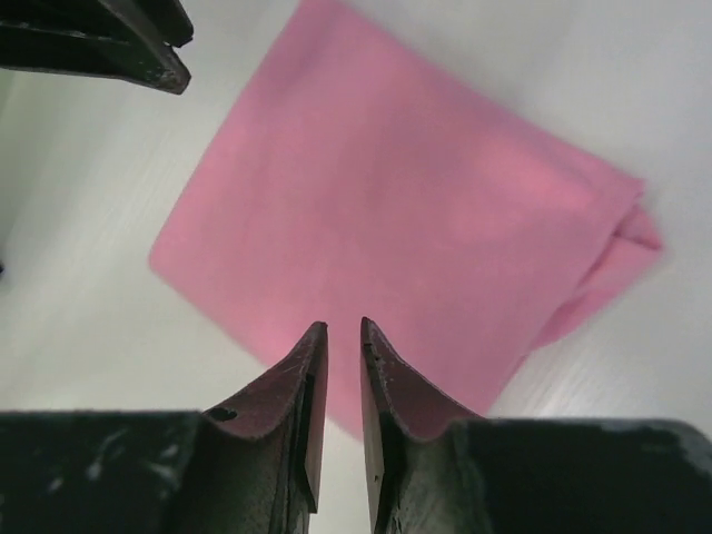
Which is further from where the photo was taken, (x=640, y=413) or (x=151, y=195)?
(x=151, y=195)

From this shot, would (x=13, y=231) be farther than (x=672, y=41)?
Yes

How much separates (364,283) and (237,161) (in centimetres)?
12.4

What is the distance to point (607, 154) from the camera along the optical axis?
9.35 inches

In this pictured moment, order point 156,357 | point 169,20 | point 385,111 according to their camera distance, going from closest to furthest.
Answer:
point 169,20, point 385,111, point 156,357

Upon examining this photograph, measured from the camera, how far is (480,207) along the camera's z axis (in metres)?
0.255

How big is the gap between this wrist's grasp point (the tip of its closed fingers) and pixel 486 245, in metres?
0.135

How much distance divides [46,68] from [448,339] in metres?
0.235

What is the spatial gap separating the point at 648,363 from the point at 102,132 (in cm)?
40.2

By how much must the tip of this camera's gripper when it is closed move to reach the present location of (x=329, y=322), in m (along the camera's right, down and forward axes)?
(-0.013, 0.012, 0.129)

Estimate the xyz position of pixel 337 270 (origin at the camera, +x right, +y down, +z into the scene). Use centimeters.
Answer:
(-1.2, 0.0, 27.8)

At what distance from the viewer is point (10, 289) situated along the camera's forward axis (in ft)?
1.179

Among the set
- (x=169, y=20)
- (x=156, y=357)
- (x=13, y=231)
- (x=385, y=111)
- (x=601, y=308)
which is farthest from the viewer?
(x=13, y=231)

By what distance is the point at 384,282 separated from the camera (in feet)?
0.882

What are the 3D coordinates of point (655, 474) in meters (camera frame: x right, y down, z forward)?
(0.022, 0.015, 0.031)

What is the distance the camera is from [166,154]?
32.1cm

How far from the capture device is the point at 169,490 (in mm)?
30

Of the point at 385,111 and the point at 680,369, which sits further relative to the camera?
the point at 385,111

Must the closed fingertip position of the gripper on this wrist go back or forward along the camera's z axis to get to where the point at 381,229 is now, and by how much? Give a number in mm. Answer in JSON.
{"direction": "forward", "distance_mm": 122}

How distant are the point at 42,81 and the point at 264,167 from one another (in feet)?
0.741

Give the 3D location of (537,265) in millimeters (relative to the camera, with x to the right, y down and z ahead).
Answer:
(103, -3, 245)

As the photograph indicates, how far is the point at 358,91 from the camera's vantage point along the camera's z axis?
27.8 centimetres

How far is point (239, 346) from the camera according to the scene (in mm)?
297

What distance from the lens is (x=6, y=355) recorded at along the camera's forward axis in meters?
0.358

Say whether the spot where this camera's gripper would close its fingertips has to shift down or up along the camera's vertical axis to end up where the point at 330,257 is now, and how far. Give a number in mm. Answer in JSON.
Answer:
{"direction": "up", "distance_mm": 29}

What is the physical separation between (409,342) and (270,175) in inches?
5.64

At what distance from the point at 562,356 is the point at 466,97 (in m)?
0.160
